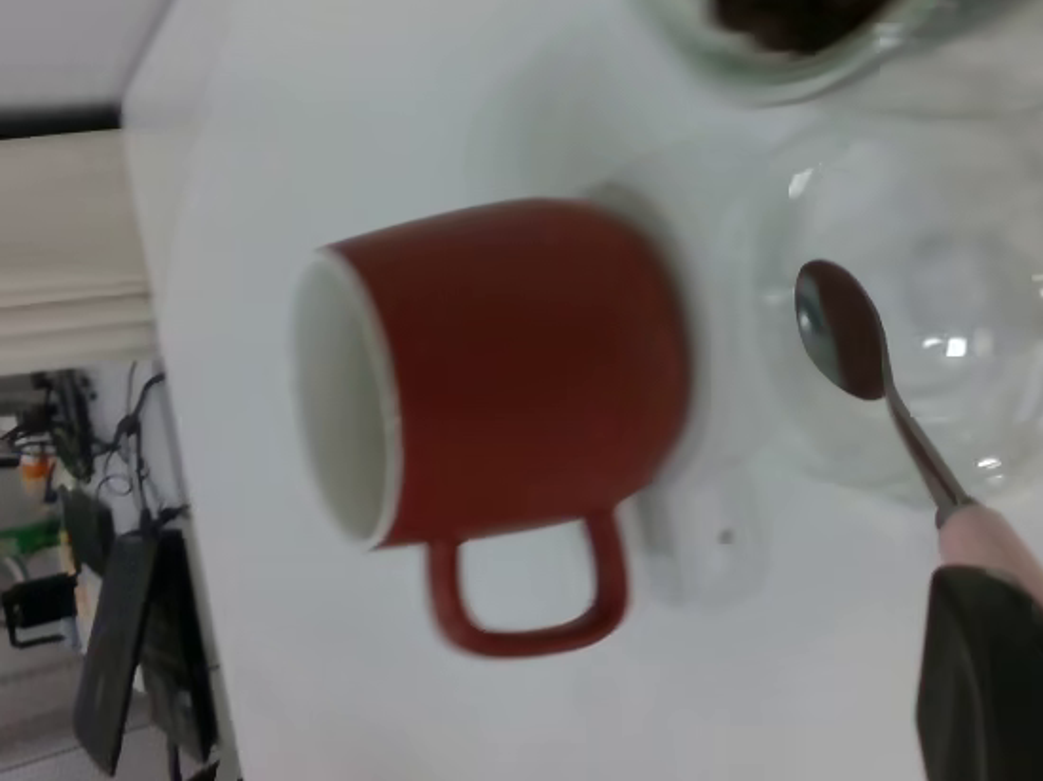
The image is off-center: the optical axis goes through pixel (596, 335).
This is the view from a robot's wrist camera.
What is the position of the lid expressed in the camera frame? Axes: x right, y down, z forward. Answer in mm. 73, -2, 241
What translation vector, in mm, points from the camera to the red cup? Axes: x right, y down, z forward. -20, 9, 283
